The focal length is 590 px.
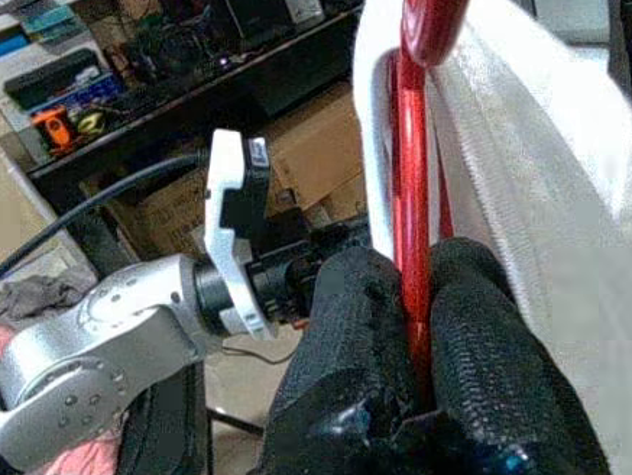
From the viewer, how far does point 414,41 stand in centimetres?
7.3

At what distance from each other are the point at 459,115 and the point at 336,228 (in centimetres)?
23.6

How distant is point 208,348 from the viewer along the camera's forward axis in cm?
33.4

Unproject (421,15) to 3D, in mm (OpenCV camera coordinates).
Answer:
(13, -27, 70)

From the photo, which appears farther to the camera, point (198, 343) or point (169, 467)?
point (169, 467)

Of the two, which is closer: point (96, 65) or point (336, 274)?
point (336, 274)

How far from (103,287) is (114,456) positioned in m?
0.678

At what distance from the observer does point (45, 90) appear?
1406 millimetres

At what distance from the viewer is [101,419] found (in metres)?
0.313

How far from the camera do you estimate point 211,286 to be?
32.1 cm

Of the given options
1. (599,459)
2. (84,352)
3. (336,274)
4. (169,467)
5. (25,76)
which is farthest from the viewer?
(25,76)

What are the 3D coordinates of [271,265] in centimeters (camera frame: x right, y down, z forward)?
(-2.4, 1.5, 31.9)

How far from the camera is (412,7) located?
7.3cm

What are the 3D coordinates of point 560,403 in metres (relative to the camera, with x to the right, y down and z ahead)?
(0.025, 0.017, 0.059)

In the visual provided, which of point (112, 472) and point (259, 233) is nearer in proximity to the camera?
point (259, 233)

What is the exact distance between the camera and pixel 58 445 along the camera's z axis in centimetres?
30.9

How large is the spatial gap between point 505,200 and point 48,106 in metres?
1.487

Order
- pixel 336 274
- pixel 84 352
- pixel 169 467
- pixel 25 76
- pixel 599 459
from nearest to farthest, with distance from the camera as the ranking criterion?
pixel 599 459, pixel 336 274, pixel 84 352, pixel 169 467, pixel 25 76

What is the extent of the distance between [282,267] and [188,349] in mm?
71

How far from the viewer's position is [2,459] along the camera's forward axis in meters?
0.299

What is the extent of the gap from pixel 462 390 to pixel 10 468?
30.8 cm

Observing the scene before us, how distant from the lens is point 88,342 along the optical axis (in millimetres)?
301

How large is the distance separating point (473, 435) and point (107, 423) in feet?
0.978
